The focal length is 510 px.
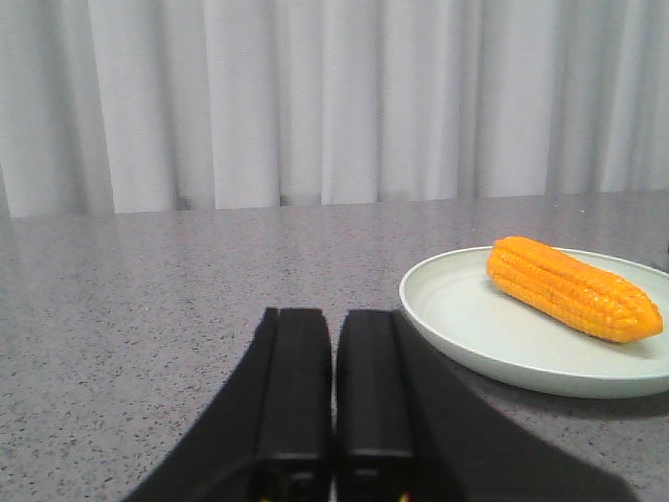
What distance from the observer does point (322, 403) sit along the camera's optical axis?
3.24 inches

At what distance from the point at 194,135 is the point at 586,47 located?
1.788 feet

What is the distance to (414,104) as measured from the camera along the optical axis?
27.49 inches

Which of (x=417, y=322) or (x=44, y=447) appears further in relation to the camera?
(x=417, y=322)

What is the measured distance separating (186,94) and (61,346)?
1.393 feet

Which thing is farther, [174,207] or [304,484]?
[174,207]

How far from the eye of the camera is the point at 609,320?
311mm

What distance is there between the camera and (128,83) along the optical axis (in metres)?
0.663

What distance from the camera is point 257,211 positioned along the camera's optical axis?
2.311ft

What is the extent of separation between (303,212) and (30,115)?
37.1cm

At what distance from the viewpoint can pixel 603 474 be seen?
2.42 inches

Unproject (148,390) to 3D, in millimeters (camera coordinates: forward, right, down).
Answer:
(300, -108, 94)

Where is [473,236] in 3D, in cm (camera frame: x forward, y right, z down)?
(56.1, 15.0, 1.0)

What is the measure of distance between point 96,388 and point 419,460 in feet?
0.926

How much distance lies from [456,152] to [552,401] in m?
0.482

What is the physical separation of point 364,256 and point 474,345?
0.651ft

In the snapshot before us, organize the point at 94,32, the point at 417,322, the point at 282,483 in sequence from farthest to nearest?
the point at 94,32 → the point at 417,322 → the point at 282,483

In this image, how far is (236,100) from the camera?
2.228 ft

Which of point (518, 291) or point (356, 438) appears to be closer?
point (356, 438)

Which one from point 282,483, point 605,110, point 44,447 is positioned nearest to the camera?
point 282,483

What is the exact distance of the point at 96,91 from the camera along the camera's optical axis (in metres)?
0.674

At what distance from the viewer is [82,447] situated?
0.836 feet

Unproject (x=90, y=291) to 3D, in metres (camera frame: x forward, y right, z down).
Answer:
(0.449, -0.213, 0.055)
